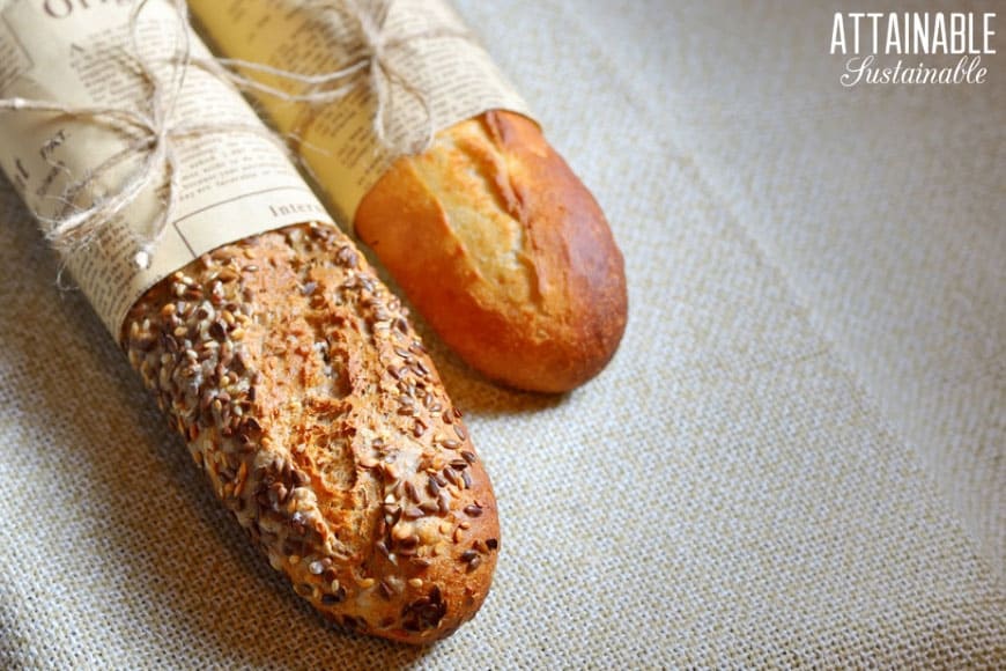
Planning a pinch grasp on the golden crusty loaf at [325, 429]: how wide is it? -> The golden crusty loaf at [325, 429] is roughly 7.5 cm across.
